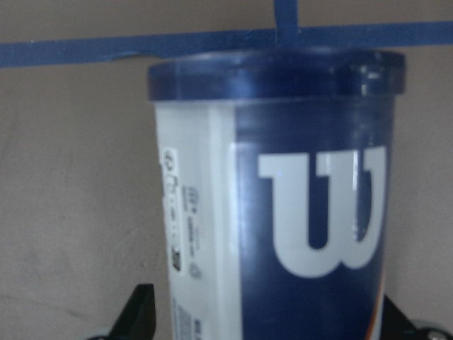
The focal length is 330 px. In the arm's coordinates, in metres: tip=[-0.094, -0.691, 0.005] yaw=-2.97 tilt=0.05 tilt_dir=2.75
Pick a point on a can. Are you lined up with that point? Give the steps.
Can: pixel (274, 138)
Where the gripper would land: (251, 285)
Gap right in the image ≈ -0.003 m
Gap up in the image ≈ 0.076 m
Image right, in the arm's axes = (cos(yaw), sin(yaw)) = (cos(-2.97), sin(-2.97)) = (-0.985, -0.171)
Image up, in the arm's axes = (-sin(yaw), cos(yaw)) = (0.171, -0.985)
Move = gap right * image right + gap up * image up = -0.003 * (-0.985, -0.171) + 0.076 * (0.171, -0.985) = (0.016, -0.074) m
Target = tip + move = (-0.094, -0.691) + (0.016, -0.074) = (-0.078, -0.765) m
Distance to move = sqrt(0.016^2 + (-0.074)^2) = 0.076 m
Lined up (within 0.02 m)? 0.076 >= 0.02, so no
